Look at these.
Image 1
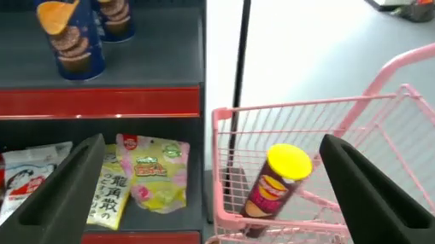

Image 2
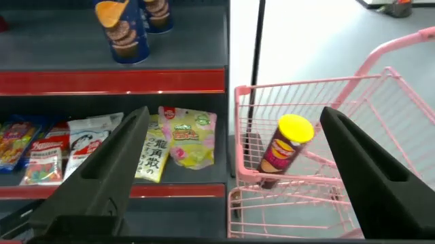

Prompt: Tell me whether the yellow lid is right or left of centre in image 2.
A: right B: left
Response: A

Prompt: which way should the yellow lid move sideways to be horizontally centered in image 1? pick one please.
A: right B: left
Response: B

